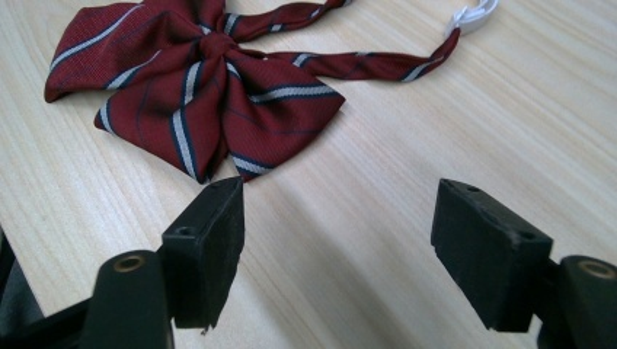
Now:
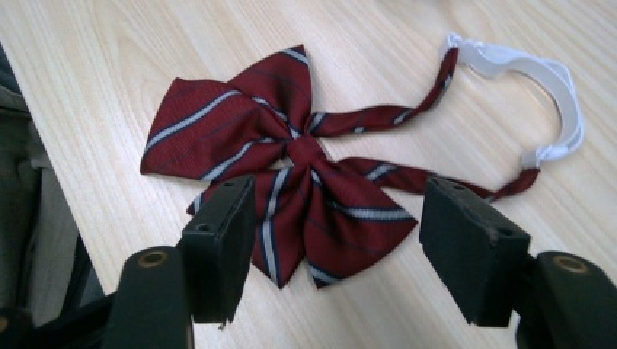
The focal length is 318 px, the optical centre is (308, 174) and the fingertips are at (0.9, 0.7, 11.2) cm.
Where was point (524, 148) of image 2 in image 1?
[445, 24]
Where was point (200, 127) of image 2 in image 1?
[106, 41]
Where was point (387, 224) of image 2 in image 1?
[311, 102]
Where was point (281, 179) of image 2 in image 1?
[193, 73]
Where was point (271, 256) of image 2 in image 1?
[186, 152]
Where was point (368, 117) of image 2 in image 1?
[284, 14]
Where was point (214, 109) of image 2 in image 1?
[122, 23]
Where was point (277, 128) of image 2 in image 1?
[187, 28]
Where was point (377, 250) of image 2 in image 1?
[306, 132]
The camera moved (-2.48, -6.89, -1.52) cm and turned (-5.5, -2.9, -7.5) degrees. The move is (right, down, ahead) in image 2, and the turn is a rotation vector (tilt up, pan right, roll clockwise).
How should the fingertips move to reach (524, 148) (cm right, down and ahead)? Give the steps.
Same point in image 1: (445, 24)
Lens distortion: small
Without the rotation = (445, 24) rotated by (5.5, 2.9, 7.5) degrees = (494, 3)
Disparity in y = 3 - 148 = -145 px
Pixels from centre = 3 - 174 = -171 px
Depth = (focal length * move down - pixels from centre * move ahead) / disparity = (318 * (-6.89) - (-171) * (-1.52)) / (-145) = (-2191.02 - 259.92) / (-145) = -2450.94 / (-145) = 16.9 cm
Right of the camera ~ 11.7 cm
Down from the camera ~ -1.4 cm
From the fingertips = (right, down, depth) - fingertips = (11.7, -1.4, 16.9) - (0.9, 0.7, 11.2) = (10.8, -2.1, 5.7) cm
Would the fingertips close on that exact spot? no
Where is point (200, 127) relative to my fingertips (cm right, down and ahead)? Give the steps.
Same point in image 1: (106, 41)
Lens distortion: small
Without the rotation = (106, 41) rotated by (5.5, 2.9, 7.5) degrees = (140, -17)
Disparity in y = -17 - 127 = -144 px
Pixels from centre = -17 - 174 = -191 px
Depth = (focal length * move down - pixels from centre * move ahead) / disparity = (318 * (-6.89) - (-191) * (-1.52)) / (-144) = (-2191.02 - 290.32) / (-144) = -2481.34 / (-144) = 17.2 cm
Right of the camera = (x - centre x) * depth / focal length = (200 - 308) * 17.2 / 318 = -5.8 cm
Down from the camera = (y - centre y) * depth / focal length = (127 - 174) * 17.2 / 318 = -2.5 cm
From the fingertips = (right, down, depth) - fingertips = (-5.8, -2.5, 17.2) - (0.9, 0.7, 11.2) = (-6.7, -3.2, 6.0) cm
Would the fingertips close on that exact spot? no
